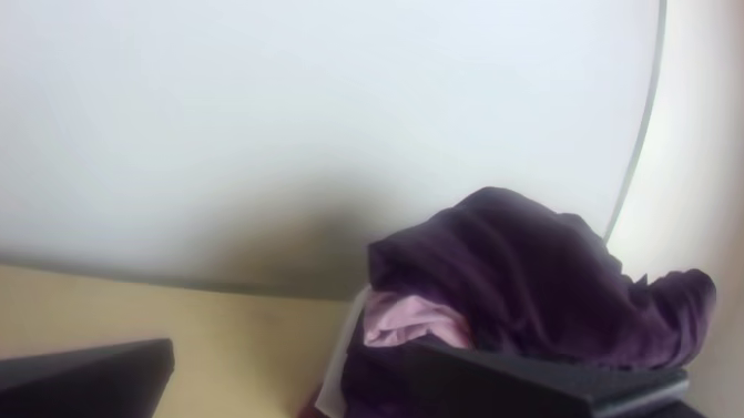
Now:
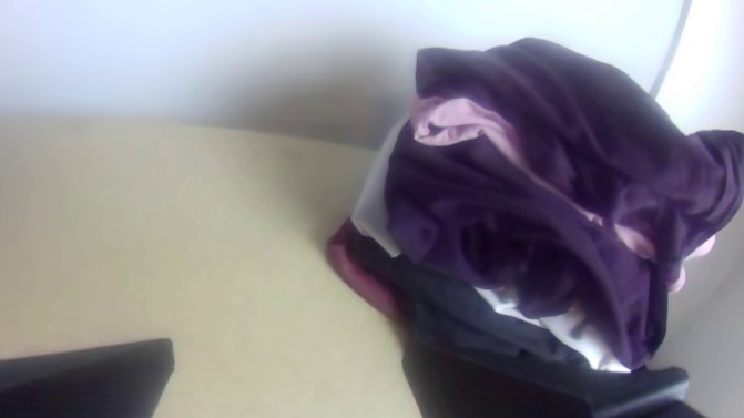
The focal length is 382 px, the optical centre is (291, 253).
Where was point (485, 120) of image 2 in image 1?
[433, 316]
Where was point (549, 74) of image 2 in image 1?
[501, 252]
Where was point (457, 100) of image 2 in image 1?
[405, 299]
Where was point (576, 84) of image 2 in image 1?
[527, 262]
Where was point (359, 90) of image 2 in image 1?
[332, 235]
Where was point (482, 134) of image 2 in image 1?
[430, 332]
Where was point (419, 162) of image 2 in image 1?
[370, 359]
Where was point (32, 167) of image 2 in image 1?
[26, 325]
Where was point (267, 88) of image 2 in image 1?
[244, 238]
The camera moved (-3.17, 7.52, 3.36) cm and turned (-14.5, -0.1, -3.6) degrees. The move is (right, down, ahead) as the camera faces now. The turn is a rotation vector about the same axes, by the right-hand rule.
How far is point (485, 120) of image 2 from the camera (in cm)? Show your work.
Match in image 1: (433, 316)
Lens distortion: too large to triangulate
Depth by eye ≈ 22.1 cm
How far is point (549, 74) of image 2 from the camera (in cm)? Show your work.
Match in image 1: (501, 252)
Lens distortion: too large to triangulate
Depth by eye ≈ 20.4 cm
